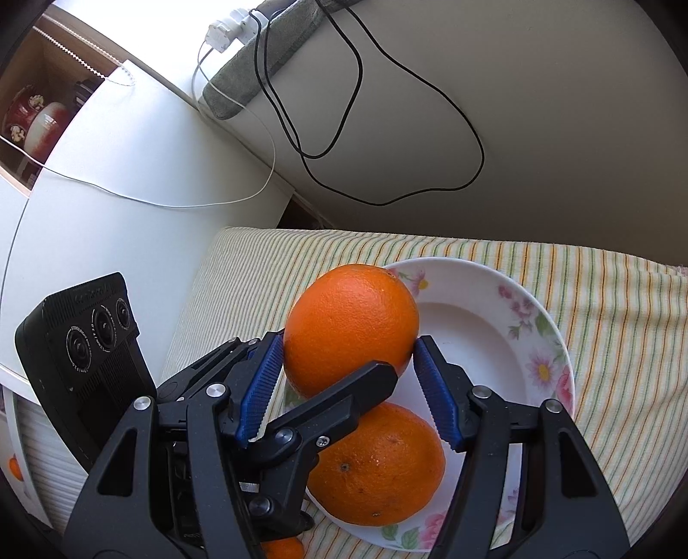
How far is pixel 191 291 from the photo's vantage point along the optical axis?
421 mm

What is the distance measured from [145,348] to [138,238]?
201 mm

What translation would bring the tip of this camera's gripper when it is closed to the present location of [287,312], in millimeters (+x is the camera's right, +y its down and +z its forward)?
(-58, 2, 120)

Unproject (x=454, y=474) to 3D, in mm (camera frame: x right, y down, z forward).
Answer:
(60, 112, 106)

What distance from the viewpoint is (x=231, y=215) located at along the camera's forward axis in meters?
0.48

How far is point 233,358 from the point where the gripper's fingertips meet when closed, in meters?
0.07

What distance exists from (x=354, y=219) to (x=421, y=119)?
0.33 metres

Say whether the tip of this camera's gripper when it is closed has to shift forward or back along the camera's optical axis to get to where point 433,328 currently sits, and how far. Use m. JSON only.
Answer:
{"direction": "forward", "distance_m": 0.023}

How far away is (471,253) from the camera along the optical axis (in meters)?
0.17

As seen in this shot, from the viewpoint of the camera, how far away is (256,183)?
0.51m

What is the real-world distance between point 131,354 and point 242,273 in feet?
0.77

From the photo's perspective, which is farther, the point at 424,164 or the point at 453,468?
the point at 424,164

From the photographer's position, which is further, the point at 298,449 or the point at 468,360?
the point at 468,360

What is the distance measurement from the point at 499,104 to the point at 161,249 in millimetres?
548

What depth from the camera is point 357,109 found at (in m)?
0.30

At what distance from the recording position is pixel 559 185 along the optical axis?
10.26 inches

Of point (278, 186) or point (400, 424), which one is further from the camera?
point (278, 186)

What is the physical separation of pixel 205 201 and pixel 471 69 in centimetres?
47.3

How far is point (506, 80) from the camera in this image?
0.582ft

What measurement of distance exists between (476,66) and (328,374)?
0.964 ft

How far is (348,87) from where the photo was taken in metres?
0.27

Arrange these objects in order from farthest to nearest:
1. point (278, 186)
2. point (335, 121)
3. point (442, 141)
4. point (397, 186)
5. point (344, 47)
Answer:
point (278, 186) → point (397, 186) → point (335, 121) → point (442, 141) → point (344, 47)

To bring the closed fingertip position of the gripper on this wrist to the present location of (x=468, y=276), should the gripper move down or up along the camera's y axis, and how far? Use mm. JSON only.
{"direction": "up", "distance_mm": 34}

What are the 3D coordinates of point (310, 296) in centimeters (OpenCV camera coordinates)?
(-1.7, 1.1, 12.1)

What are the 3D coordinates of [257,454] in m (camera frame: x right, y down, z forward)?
(-0.027, 0.056, 0.063)

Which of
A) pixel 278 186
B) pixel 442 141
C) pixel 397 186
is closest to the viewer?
pixel 442 141

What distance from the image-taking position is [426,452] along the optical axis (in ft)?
0.30
